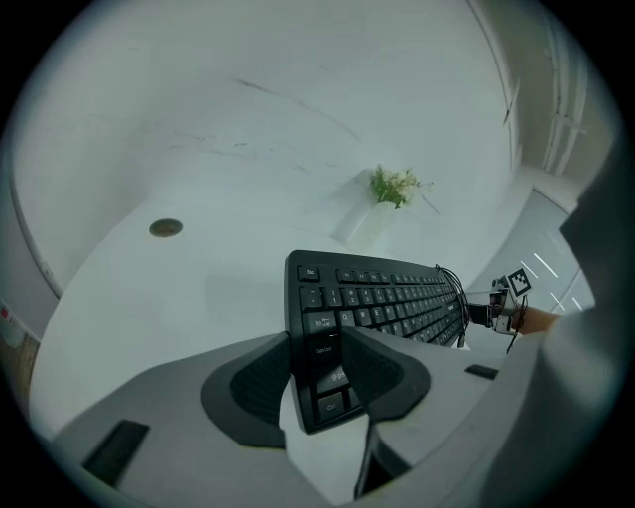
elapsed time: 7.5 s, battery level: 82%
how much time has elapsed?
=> 7.5 s
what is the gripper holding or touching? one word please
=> keyboard
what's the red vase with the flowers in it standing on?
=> the vase is white, and it's on a white table
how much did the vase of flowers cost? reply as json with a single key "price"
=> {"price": "can't tell from the photo"}
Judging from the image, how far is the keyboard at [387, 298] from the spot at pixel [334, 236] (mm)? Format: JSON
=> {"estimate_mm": 417}
